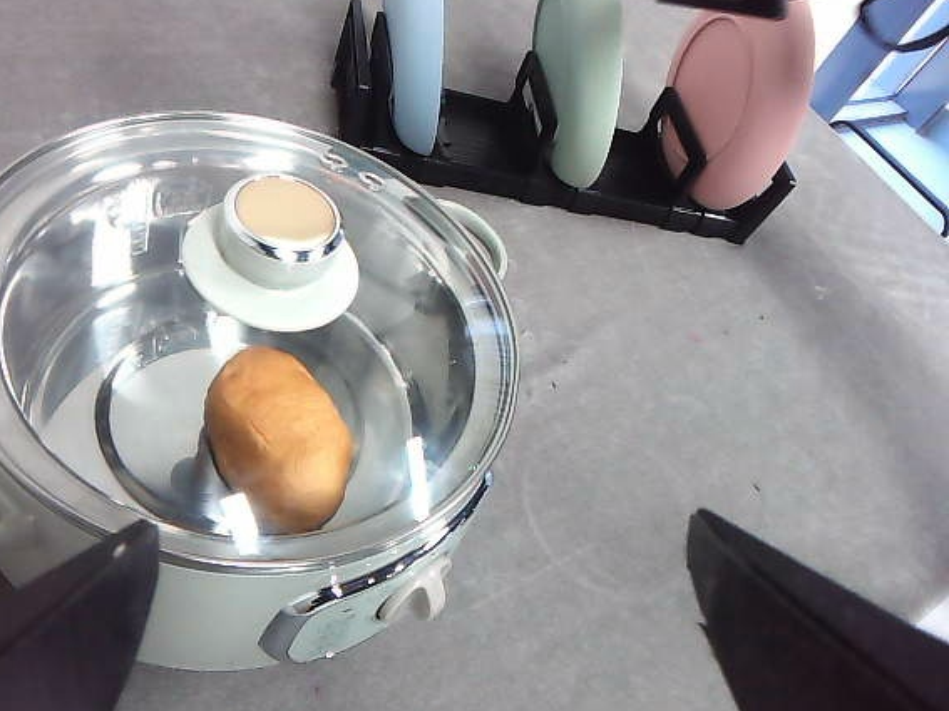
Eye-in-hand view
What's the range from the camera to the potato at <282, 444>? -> 33.9 cm
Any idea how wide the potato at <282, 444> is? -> 8.3 cm
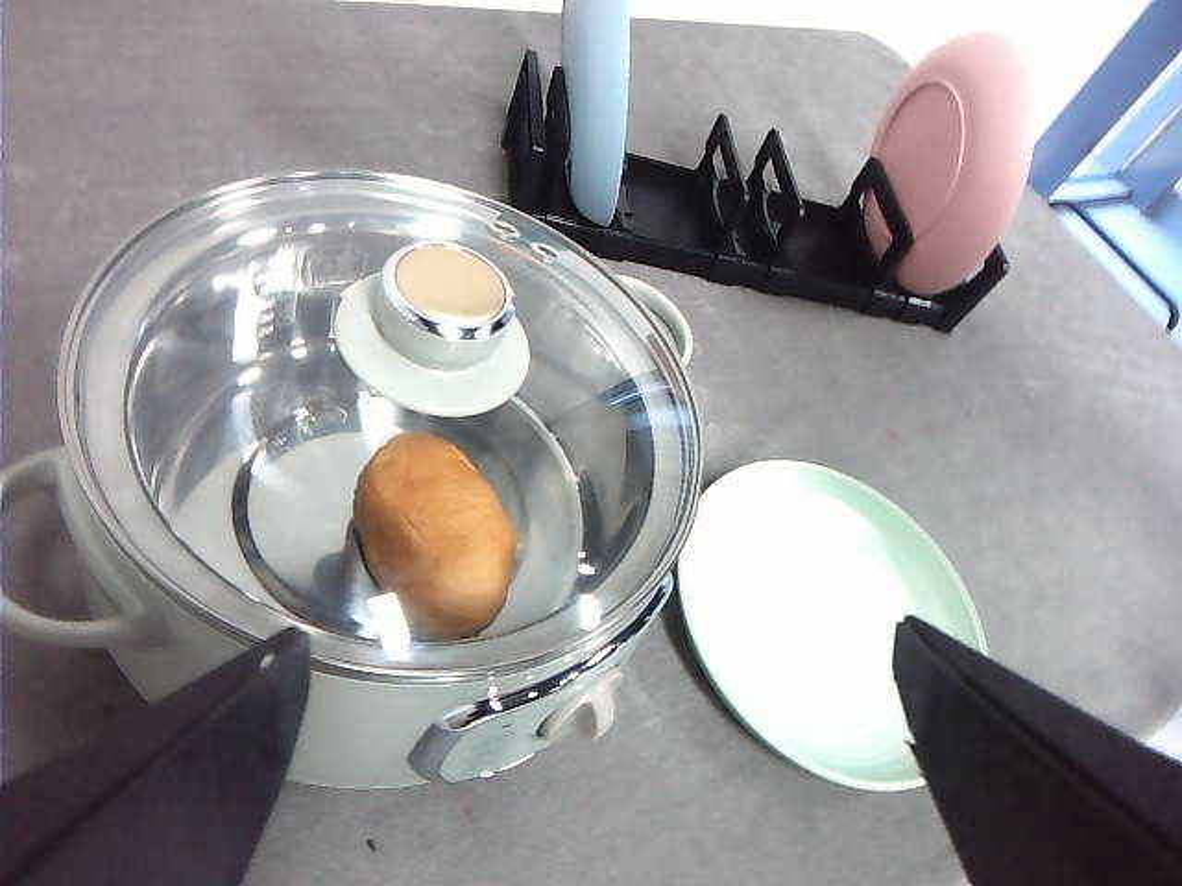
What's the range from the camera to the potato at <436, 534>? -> 33.8 cm
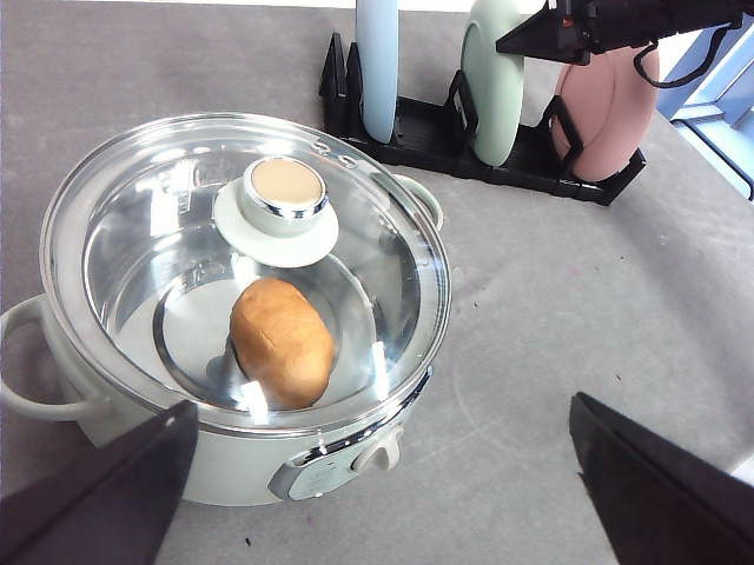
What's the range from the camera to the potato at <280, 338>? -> 33.9 cm
